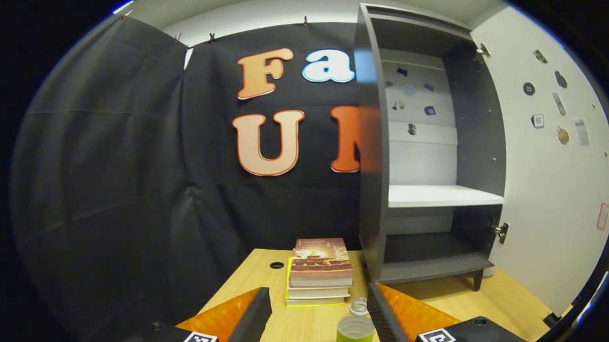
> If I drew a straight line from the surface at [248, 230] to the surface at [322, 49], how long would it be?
Approximately 1082 mm
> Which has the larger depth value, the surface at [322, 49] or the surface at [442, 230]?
The surface at [322, 49]
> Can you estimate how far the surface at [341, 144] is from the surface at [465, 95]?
Approximately 559 mm
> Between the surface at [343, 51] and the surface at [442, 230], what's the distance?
Approximately 1010 mm
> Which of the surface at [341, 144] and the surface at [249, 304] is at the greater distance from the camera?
The surface at [341, 144]
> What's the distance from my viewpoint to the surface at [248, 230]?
Approximately 936 mm
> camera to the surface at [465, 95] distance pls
Approximately 523 mm
